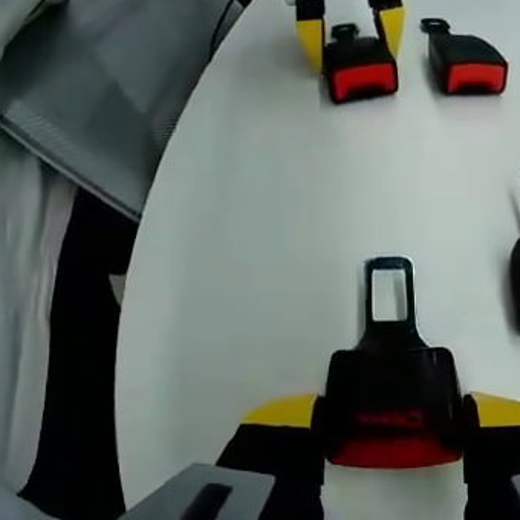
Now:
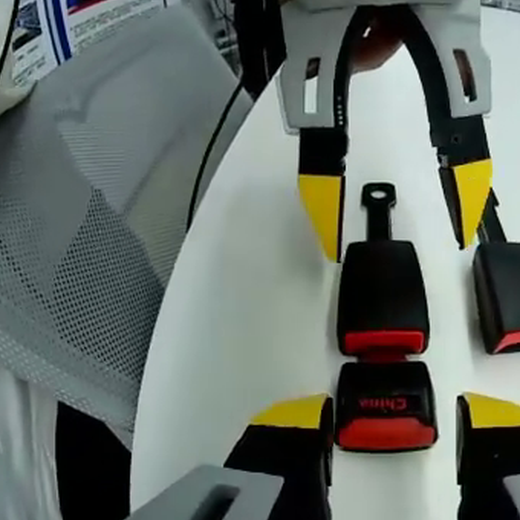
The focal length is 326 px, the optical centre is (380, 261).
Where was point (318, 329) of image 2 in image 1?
[310, 104]
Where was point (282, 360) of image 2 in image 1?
[280, 124]
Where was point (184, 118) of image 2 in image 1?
[191, 17]
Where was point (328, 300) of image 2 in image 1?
[317, 89]
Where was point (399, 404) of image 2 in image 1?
moved
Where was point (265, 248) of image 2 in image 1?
[266, 75]
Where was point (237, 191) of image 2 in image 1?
[241, 55]
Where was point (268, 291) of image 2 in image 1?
[269, 94]
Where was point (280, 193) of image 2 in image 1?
[276, 48]
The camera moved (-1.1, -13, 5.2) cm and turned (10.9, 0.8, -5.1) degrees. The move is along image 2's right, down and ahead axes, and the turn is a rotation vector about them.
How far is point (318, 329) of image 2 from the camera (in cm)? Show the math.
Match in image 1: (310, 104)
Lens distortion: too large to triangulate
Estimated depth ≈ 20.7 cm
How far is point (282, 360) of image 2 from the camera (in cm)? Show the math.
Match in image 1: (280, 124)
Lens distortion: too large to triangulate
Estimated depth ≈ 19.2 cm
